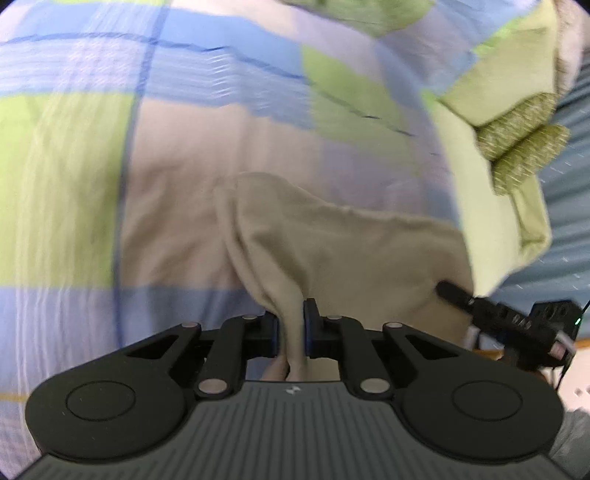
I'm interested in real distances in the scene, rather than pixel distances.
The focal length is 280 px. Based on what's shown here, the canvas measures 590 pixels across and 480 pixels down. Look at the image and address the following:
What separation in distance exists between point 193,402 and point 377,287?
0.186 m

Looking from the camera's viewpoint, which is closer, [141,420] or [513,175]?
[141,420]

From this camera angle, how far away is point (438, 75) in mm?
438

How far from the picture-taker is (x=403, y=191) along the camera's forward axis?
315 millimetres

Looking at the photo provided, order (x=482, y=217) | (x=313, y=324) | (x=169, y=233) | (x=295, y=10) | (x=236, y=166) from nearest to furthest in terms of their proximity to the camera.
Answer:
(x=313, y=324) < (x=169, y=233) < (x=236, y=166) < (x=295, y=10) < (x=482, y=217)

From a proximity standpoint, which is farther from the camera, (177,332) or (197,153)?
(197,153)

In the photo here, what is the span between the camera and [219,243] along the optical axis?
0.184 metres

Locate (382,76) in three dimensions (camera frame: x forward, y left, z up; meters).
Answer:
(0.375, -0.143, 0.272)

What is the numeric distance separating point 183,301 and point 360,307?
12.9 centimetres

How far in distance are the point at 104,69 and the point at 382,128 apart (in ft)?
1.087

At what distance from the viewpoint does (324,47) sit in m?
0.315

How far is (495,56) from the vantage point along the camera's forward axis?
1.270 ft

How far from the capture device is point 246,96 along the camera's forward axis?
227 millimetres

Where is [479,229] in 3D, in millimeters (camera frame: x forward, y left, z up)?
(596, -476, 36)

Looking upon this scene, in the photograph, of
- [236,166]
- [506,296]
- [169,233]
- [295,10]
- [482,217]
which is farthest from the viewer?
[506,296]

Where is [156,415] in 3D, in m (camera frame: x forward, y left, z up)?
(0.046, 0.031, -0.038)

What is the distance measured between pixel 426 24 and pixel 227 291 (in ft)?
1.639

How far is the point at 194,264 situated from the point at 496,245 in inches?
33.56

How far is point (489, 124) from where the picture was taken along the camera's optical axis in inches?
26.54

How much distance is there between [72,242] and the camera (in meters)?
0.134

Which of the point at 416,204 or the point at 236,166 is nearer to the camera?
the point at 236,166

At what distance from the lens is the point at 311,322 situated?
0.357 feet

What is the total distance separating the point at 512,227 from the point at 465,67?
793mm
